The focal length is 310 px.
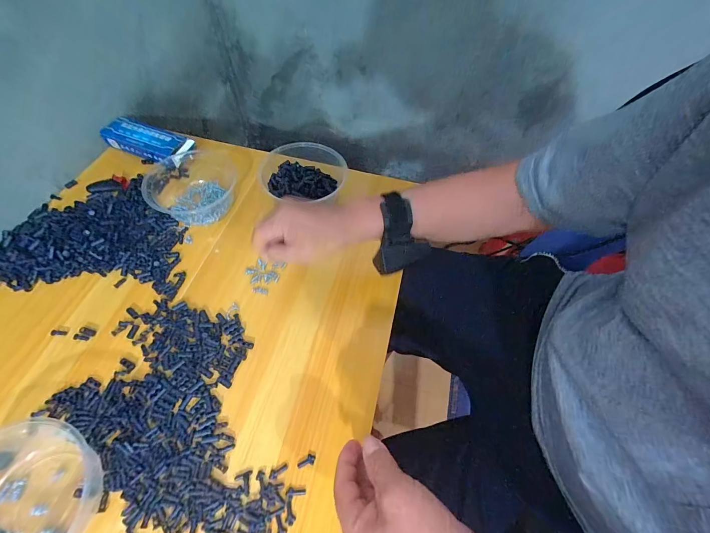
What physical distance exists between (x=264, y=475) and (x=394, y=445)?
0.185 metres

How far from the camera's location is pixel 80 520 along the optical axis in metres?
0.302

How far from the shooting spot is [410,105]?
0.768m

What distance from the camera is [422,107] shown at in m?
0.778

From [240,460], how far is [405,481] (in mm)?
200

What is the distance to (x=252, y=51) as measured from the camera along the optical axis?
731mm

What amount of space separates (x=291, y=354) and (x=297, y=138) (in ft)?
2.513

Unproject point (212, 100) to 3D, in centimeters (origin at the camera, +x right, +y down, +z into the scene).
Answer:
(-39.4, -45.6, 85.6)

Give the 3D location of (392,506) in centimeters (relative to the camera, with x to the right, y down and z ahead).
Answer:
(2.7, 17.1, 22.1)

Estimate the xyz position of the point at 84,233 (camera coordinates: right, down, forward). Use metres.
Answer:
(-0.389, -0.047, 0.447)

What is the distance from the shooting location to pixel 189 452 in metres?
0.337

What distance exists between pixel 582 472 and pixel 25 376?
593 millimetres

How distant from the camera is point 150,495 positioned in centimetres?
31.8

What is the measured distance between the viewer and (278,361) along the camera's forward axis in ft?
1.292

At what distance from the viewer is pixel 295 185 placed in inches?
19.81

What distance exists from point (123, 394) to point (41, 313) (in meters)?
0.179

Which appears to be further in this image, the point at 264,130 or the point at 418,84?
the point at 264,130

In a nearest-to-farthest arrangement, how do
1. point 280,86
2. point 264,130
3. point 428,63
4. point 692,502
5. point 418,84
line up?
point 692,502, point 428,63, point 418,84, point 280,86, point 264,130

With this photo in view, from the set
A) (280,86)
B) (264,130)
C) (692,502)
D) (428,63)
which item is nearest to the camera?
(692,502)

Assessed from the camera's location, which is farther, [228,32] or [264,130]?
[264,130]

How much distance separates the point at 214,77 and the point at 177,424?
82.1 centimetres

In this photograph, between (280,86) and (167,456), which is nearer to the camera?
(167,456)

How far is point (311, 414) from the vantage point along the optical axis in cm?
36.7
